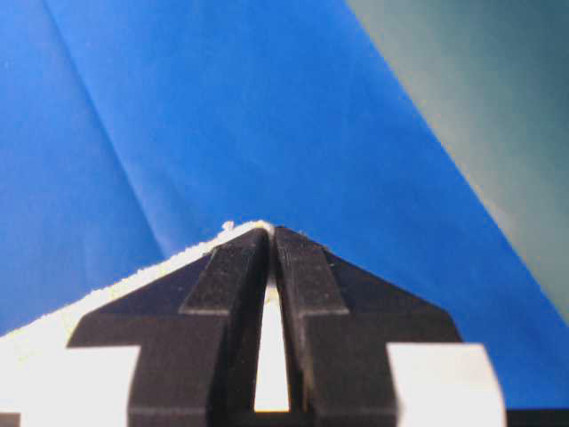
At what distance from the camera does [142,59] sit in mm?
328

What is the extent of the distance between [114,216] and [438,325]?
0.763 ft

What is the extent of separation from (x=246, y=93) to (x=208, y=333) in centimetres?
25.3

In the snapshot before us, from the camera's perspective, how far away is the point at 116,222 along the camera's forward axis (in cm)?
28.9

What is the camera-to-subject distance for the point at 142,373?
0.08m

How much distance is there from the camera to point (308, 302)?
3.75 inches

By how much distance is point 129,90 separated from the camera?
319 millimetres

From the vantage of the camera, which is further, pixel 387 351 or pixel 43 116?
pixel 43 116

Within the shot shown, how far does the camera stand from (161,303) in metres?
0.09

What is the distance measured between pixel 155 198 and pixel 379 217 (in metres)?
0.11

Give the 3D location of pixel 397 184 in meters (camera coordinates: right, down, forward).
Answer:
(0.060, -0.019, 0.298)

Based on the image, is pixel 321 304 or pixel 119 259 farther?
pixel 119 259

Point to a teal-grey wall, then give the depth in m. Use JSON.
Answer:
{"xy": [480, 107], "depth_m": 0.319}

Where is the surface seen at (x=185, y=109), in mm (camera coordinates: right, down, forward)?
(-52, -61, 315)

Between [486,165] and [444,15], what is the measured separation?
0.331ft

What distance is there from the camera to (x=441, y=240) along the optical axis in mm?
285

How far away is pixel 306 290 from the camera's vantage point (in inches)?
3.97
